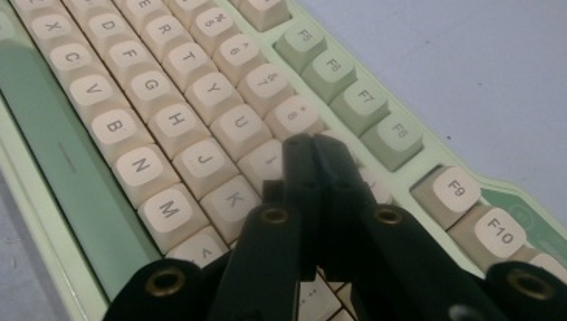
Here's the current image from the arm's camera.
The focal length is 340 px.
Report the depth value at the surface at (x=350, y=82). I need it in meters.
0.136 meters, roughly.
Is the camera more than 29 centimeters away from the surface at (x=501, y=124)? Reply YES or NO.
NO
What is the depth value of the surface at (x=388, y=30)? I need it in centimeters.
21.3 centimeters or so.
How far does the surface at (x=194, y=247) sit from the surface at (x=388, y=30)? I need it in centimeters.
18.1 centimeters or so.
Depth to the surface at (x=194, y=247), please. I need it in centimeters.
Depth: 10.4 centimeters.
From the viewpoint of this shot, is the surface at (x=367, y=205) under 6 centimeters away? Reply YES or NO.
NO
